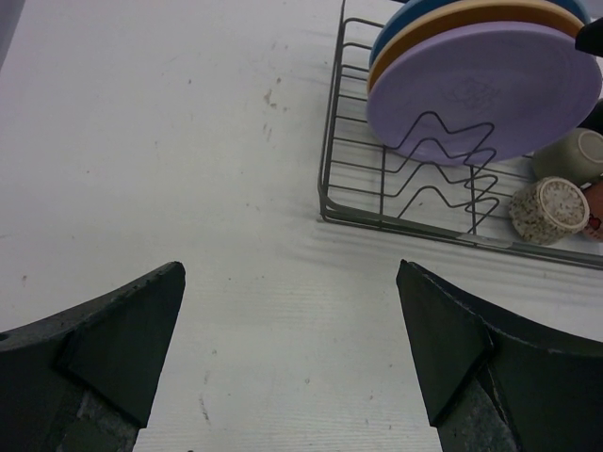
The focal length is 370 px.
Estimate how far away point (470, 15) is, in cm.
27.5
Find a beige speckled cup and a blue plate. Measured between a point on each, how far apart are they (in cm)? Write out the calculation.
Beige speckled cup: at (549, 211), depth ≈ 38.0 cm
Blue plate: at (397, 23), depth ≈ 32.6 cm
Offset across the image ≈ 24.0 cm
Depth offset = 38.0 - 32.6 = 5.4 cm
Distance = √(offset across the image² + depth offset²) = √(24.0² + 5.4²) = 24.6 cm
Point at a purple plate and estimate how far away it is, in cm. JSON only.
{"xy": [518, 77], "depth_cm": 30.7}
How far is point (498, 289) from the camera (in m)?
0.41
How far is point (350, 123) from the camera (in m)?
0.45
